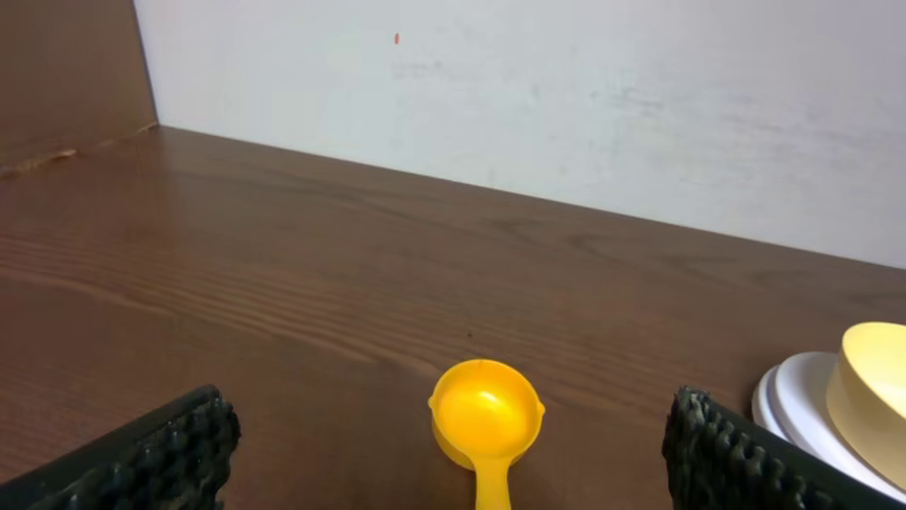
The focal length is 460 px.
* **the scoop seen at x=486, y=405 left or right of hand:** right
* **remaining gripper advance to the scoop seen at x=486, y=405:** 15.5 centimeters
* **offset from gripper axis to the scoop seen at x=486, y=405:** 2.0 centimeters right / 14.7 centimeters down
